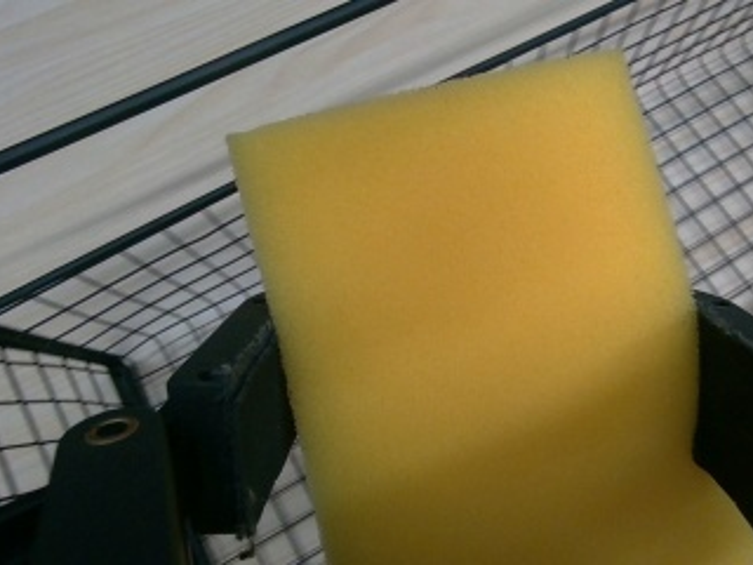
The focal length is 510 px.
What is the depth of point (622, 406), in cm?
8.1
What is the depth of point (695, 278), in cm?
21.7
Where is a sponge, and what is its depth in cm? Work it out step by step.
Location: (469, 260)
Endpoints: (291, 396), (689, 302)
Apparent span = √((689 − 291)² + (396 − 302)²) = 409 px
Actual span ≈ 6.6 cm
Depth = focal length × actual span ÷ apparent span = 510 × 6.6 ÷ 409 = 8.2 cm
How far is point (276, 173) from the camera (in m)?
0.077
